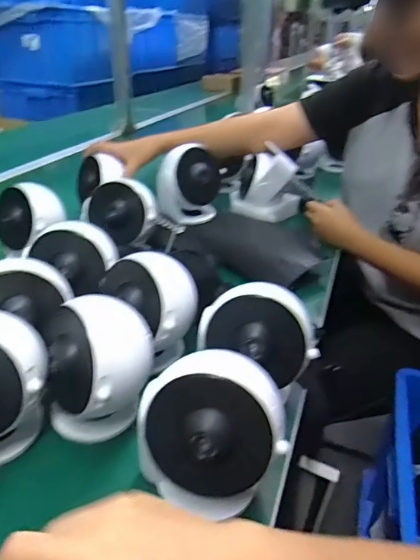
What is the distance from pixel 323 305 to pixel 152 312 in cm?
29.7

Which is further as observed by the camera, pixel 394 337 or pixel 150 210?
pixel 394 337

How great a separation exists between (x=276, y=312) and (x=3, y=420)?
0.836 feet

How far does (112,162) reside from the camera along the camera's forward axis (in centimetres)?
79.0

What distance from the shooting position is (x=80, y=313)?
365 millimetres

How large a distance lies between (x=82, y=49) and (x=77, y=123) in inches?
17.83

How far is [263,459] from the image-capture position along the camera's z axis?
1.029 ft

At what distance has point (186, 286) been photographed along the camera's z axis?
0.470 m

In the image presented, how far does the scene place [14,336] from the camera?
363 millimetres

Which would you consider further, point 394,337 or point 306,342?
point 394,337

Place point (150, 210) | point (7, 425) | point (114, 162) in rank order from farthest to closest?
point (114, 162) > point (150, 210) > point (7, 425)

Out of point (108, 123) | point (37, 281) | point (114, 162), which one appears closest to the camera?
point (37, 281)

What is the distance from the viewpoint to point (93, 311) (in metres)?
0.372

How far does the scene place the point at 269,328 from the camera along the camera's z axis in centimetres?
41.0

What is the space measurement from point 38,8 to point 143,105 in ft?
2.272

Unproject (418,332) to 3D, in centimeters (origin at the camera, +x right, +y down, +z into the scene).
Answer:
(38.8, 9.8, 80.5)

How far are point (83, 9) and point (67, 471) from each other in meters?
1.923

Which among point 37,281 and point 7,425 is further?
point 37,281

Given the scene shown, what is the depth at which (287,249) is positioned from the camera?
0.750 meters

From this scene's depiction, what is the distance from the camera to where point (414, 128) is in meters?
0.739

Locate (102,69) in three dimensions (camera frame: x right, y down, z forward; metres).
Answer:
(-0.482, -0.946, 1.939)

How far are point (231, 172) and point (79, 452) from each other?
759mm

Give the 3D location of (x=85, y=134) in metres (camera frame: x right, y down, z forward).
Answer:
(-0.486, -0.570, 1.691)
